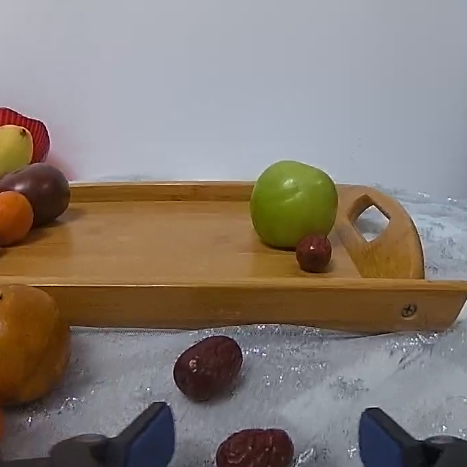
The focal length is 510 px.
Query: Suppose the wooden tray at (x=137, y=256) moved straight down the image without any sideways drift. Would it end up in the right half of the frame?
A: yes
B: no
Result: B: no
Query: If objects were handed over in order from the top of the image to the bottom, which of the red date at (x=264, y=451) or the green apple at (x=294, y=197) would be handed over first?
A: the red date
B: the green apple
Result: B: the green apple
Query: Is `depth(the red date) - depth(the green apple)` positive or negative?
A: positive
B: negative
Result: B: negative
